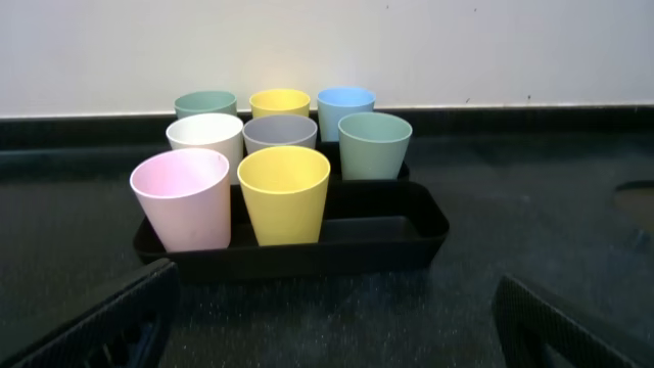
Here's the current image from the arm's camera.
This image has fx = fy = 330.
> narrower than 3 cm, the yellow cup located at x=284, y=170?
No
> The black tray located at x=384, y=223 is how far from the camera?
Approximately 34.7 cm
> How wide is the pink cup located at x=180, y=179 where the fingers would close on it?
Approximately 6.5 cm
